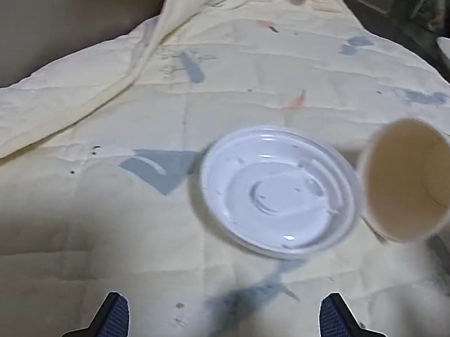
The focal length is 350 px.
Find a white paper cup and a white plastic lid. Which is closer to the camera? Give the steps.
White paper cup: at (417, 184), depth ≈ 18.1 cm
White plastic lid: at (279, 195), depth ≈ 21.2 cm
Comparison: 18.1 < 21.2
Closer to the camera: white paper cup
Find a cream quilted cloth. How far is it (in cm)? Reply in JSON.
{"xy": [52, 195], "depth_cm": 18.6}
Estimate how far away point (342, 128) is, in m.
0.26
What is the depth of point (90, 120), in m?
0.22
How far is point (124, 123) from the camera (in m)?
0.23
